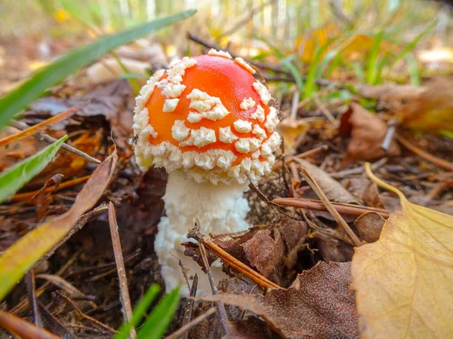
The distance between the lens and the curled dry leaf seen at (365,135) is 20.8 cm.
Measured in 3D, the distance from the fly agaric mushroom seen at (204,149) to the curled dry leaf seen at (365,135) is 10.9 cm.
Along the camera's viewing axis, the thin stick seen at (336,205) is 14.7 cm out.
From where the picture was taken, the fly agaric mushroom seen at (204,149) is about 12.7 cm away.
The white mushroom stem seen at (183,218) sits 14.9 cm from the camera.
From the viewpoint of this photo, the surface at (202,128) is 12.5 cm away.
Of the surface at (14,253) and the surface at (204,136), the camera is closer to the surface at (14,253).
